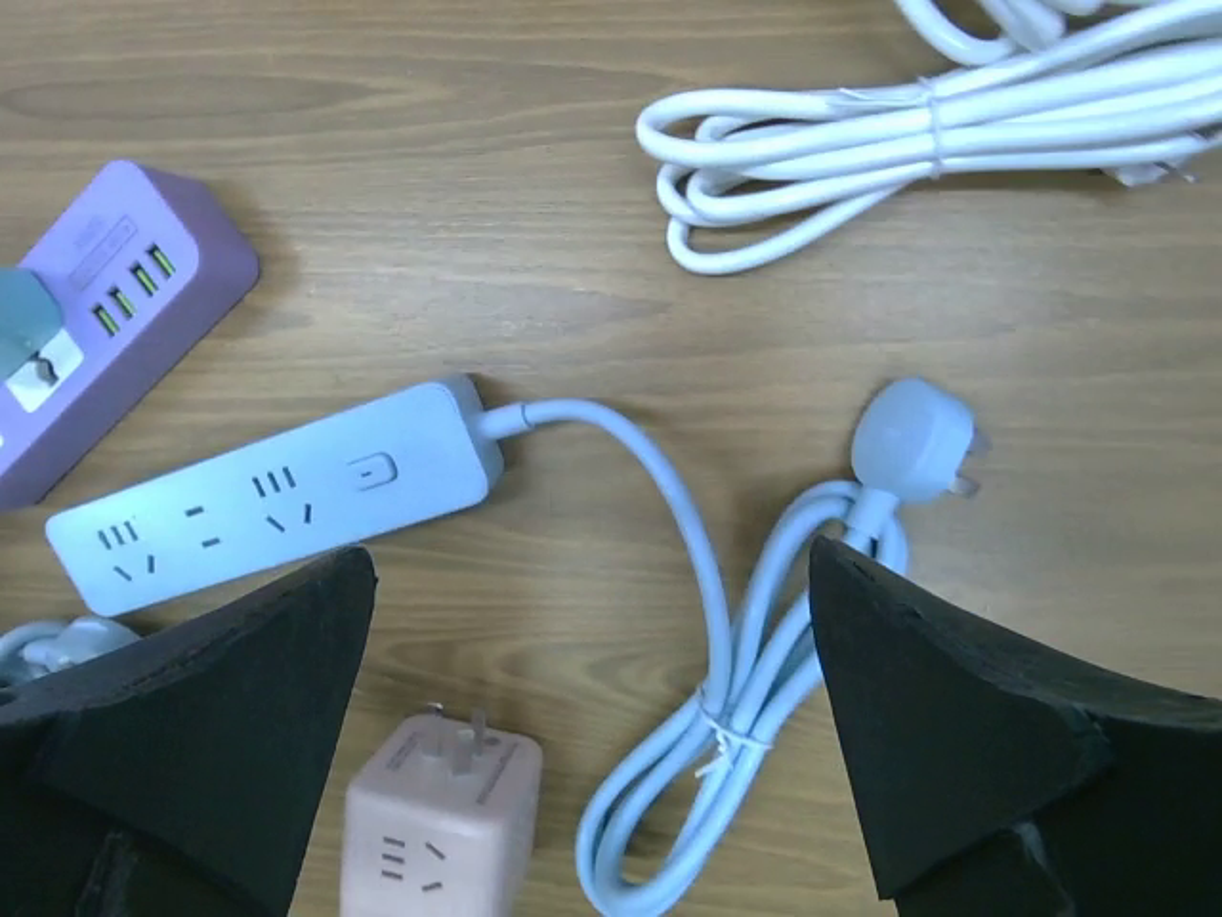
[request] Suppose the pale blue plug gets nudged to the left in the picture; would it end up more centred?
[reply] Yes
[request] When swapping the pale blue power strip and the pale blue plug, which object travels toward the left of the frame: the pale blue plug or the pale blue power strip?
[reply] The pale blue plug
